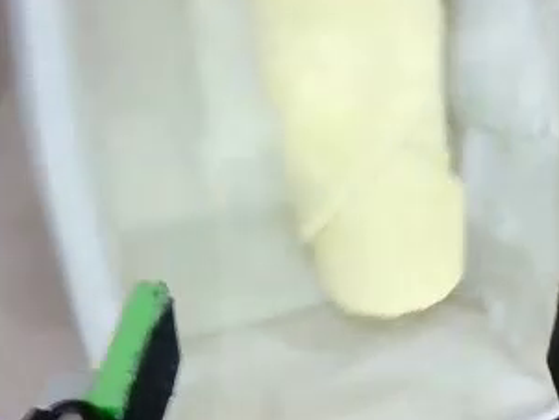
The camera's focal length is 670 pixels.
**Question:** What's the depth to the surface at <456, 147> (mm)? Roughly is fine.
**Answer:** Maybe 358 mm.

**Question:** distance camera the yellow towel seen at <358, 71>
(Unit: mm) Roughly is fine.
**Answer:** Close to 262 mm.

**Question:** Depth of the surface at <424, 182> from the viewer (mm)? Roughly is fine.
**Answer:** I'd estimate 299 mm.

